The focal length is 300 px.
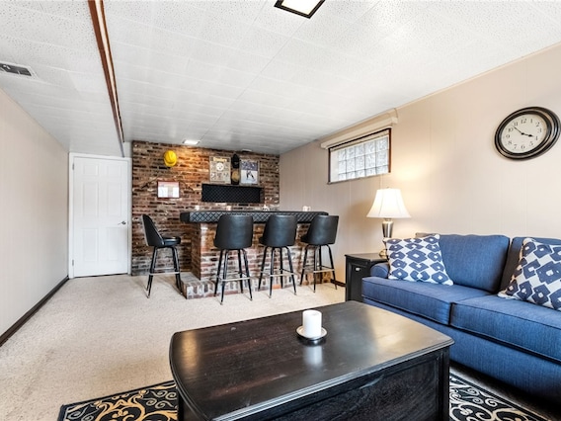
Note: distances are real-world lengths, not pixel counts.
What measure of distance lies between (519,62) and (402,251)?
187 cm

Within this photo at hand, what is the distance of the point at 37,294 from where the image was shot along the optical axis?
3206mm

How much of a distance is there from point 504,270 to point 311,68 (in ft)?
7.52

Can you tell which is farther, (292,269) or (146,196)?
(146,196)

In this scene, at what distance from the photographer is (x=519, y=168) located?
262cm

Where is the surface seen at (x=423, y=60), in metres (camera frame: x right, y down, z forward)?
(1.21, -1.27, 2.59)

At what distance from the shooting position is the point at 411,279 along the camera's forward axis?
266 centimetres

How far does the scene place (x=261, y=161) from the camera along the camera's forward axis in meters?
6.30

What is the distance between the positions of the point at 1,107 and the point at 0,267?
1337 millimetres

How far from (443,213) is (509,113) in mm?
1058

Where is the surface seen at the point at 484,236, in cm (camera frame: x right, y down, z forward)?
(173, 22, 262)

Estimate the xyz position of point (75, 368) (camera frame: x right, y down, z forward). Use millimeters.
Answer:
(-1421, 1091, 1999)

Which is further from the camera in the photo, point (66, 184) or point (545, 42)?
point (66, 184)

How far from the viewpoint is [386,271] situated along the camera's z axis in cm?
282

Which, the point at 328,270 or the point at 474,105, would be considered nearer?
the point at 474,105

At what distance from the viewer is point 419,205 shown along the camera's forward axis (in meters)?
3.45

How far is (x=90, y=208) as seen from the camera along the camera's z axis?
4.95 meters

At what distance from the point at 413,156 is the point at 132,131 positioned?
13.3 ft

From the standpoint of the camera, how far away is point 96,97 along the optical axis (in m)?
2.67

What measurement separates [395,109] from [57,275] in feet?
16.7

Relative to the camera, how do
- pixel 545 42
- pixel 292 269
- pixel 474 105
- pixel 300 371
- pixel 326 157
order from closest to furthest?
pixel 300 371
pixel 545 42
pixel 474 105
pixel 292 269
pixel 326 157

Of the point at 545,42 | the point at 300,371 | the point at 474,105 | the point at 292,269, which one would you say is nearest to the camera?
the point at 300,371

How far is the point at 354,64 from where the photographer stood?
2.62 metres
